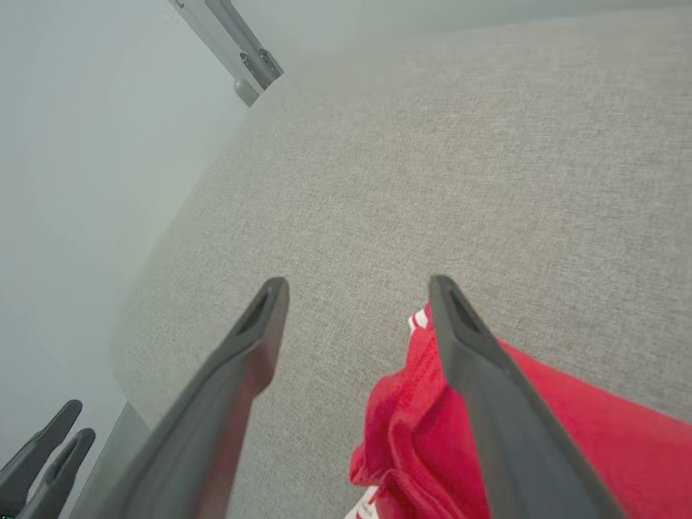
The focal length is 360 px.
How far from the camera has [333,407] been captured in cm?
23.1

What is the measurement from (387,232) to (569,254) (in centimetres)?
11.7

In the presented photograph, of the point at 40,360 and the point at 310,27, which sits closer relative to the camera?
the point at 40,360

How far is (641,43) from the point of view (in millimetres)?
242

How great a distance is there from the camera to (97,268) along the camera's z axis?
700mm

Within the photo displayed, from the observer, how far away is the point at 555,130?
0.237 meters

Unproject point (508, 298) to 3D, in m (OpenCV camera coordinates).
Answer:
(0.092, 0.022, 0.201)

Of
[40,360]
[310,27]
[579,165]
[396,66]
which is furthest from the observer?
[310,27]

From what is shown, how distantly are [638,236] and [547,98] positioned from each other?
126mm

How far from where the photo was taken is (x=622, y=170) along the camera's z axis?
0.202 meters

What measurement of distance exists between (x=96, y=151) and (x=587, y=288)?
2.645 ft

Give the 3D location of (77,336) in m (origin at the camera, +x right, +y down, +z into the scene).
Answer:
(-0.530, 0.152, 0.686)

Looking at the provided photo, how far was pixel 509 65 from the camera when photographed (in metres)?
0.291

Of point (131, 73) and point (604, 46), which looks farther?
point (131, 73)

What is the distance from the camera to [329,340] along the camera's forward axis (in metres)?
0.251

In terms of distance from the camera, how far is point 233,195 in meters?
0.407

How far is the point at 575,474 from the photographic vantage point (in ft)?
0.177

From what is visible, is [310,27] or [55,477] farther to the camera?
[310,27]

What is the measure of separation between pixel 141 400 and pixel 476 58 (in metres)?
0.459

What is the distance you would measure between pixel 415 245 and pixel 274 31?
0.856 metres

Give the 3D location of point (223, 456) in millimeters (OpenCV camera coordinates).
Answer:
(-23, 37, 65)

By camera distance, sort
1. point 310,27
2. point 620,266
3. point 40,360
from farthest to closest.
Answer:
point 310,27, point 40,360, point 620,266

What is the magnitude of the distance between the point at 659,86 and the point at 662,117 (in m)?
0.028
